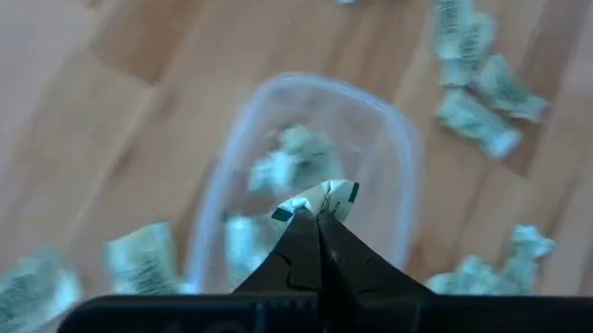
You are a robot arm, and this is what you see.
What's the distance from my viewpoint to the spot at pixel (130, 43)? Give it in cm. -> Approximately 17.4cm
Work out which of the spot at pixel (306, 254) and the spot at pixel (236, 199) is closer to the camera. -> The spot at pixel (306, 254)
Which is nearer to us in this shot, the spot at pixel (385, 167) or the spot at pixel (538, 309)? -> The spot at pixel (538, 309)
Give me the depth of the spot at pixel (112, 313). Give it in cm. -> Approximately 3.5cm
